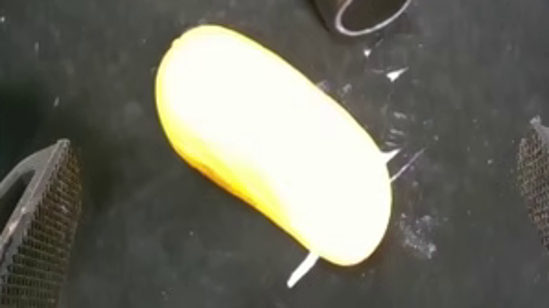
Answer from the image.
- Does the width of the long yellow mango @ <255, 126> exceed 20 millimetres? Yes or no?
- Yes.
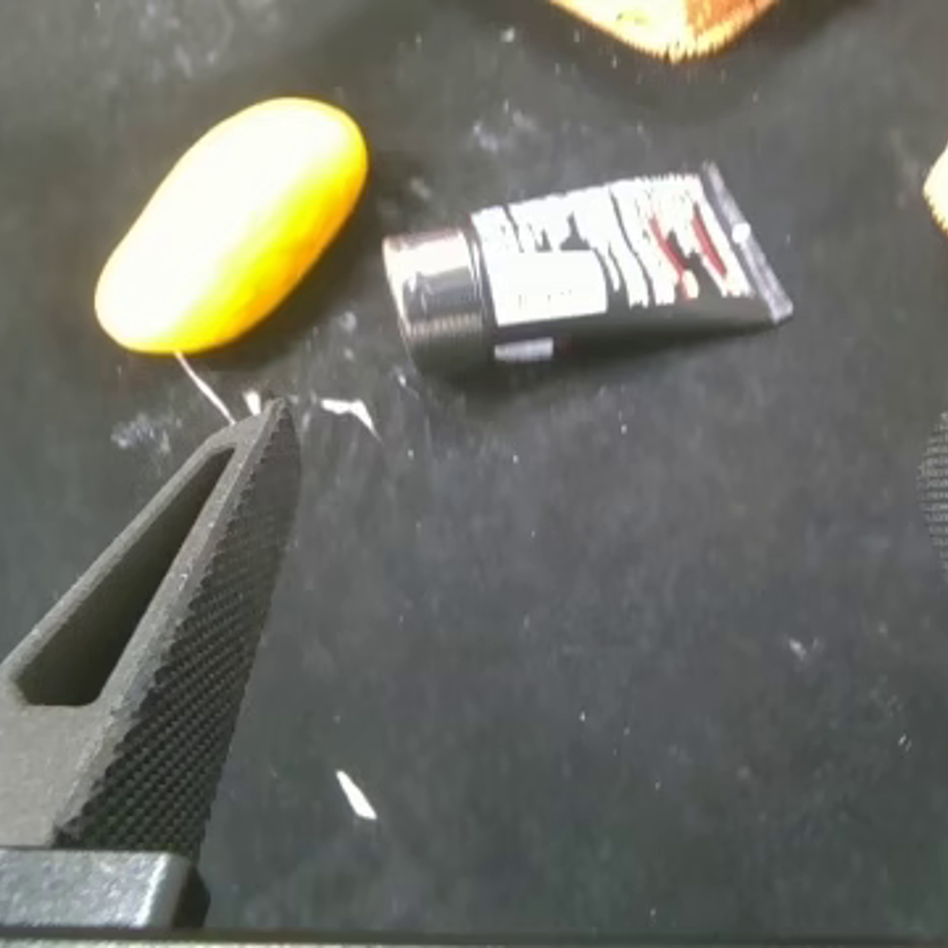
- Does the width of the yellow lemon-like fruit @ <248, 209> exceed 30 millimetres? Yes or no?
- Yes.
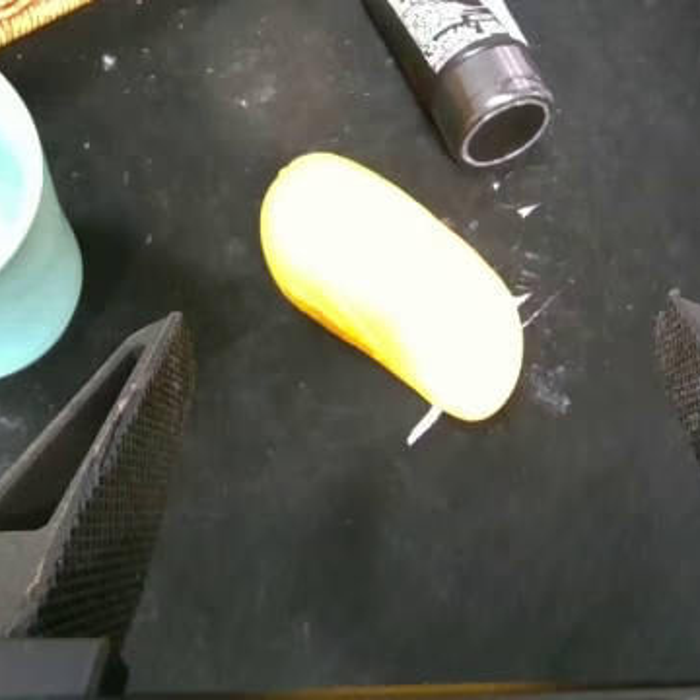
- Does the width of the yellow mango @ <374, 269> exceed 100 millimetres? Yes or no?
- No.
